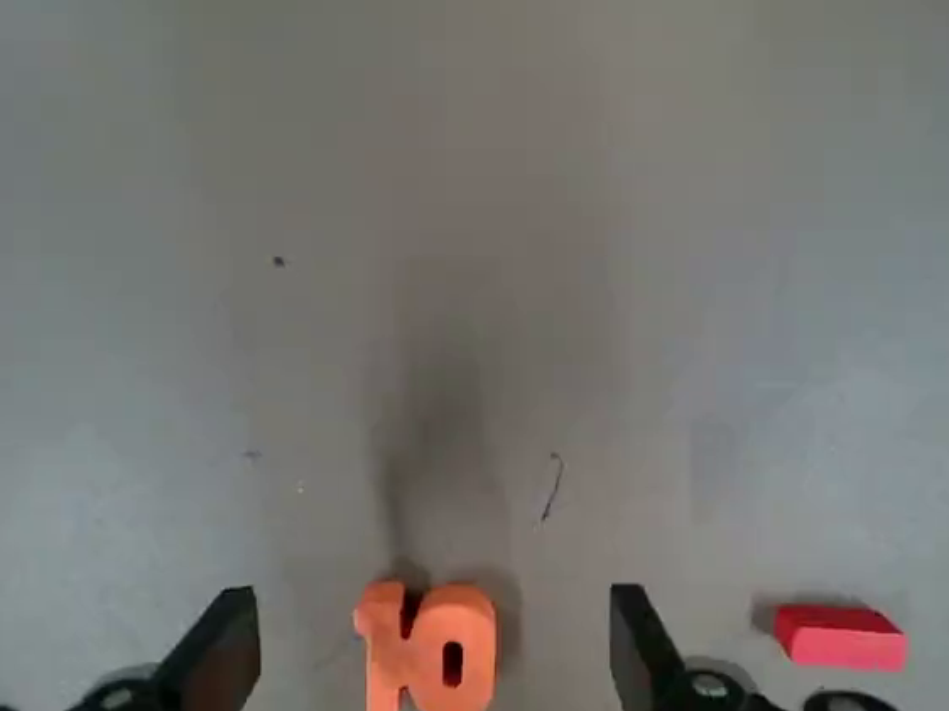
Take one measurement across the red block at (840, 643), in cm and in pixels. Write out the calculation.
True span ≈ 1.6 cm
Edges: (839, 665), (843, 608)
Span in pixels = √((843 − 839)² + (665 − 608)²) = 57 px
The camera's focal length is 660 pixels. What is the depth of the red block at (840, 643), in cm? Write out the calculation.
Depth = focal length × true span / span in pixels = 660 × 1.6 / 57 = 18.5 cm
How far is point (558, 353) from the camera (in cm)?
17.8
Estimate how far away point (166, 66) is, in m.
0.166
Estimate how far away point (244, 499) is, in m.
0.187
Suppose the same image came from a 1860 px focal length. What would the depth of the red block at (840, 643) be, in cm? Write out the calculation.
Depth = focal length × true span / span in pixels = 1860 × 1.6 / 57 = 52.2 cm
